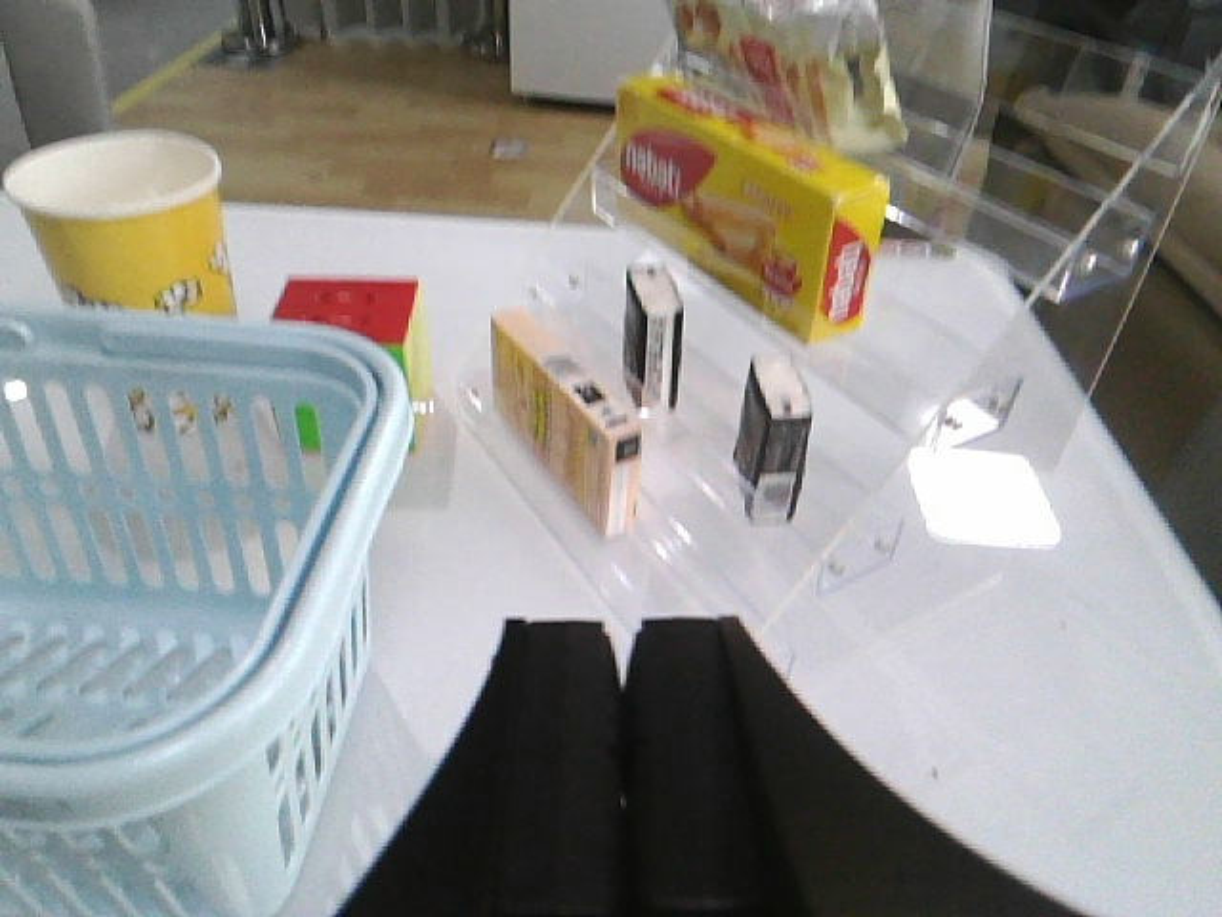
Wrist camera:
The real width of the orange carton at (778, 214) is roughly 8.8 centimetres.
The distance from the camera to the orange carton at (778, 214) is 47.9 centimetres.
